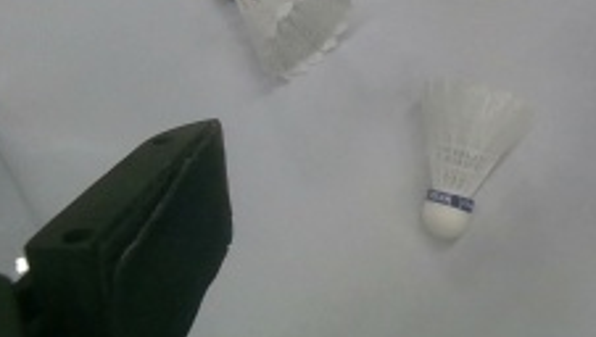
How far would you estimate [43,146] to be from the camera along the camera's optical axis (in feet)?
0.96

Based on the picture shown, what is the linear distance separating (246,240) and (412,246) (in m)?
0.09

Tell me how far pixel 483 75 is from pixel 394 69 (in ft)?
0.20

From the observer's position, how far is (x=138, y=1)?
0.32 m

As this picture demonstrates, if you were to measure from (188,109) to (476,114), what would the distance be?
14.8 centimetres

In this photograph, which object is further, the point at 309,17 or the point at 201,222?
the point at 309,17

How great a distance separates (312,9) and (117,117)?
110 mm

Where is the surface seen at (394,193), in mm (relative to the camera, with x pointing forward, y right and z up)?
(314, 53, -14)

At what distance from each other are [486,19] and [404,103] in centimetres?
9.2

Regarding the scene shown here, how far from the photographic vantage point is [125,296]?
0.232 feet

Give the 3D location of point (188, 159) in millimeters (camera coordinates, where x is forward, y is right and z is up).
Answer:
(86, -15, 2)

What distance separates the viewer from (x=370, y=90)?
0.33 meters

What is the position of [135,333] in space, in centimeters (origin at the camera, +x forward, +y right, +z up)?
(7.3, -1.8, -1.9)

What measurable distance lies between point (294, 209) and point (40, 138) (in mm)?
123

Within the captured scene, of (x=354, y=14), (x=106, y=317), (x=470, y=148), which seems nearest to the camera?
(x=106, y=317)

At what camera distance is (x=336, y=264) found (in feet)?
0.98

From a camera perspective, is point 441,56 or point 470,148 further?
point 441,56

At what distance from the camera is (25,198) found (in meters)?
0.28

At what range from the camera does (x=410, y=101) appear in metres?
0.33

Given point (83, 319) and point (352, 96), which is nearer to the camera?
point (83, 319)

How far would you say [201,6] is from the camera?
1.071 feet

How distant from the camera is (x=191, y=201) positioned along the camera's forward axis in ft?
0.28

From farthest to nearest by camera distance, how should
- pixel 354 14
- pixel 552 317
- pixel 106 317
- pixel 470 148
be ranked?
1. pixel 354 14
2. pixel 552 317
3. pixel 470 148
4. pixel 106 317
